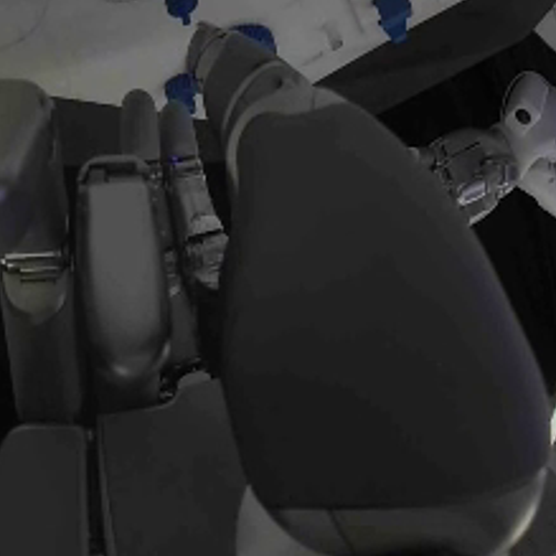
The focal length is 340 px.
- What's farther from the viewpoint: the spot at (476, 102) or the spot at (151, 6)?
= spot at (476, 102)
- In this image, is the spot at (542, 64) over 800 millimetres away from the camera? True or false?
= true
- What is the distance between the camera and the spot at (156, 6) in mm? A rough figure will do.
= 130
